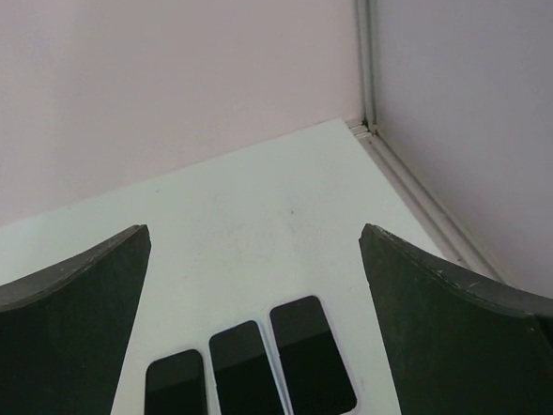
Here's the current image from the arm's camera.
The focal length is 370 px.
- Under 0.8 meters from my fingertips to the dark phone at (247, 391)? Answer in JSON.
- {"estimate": true}
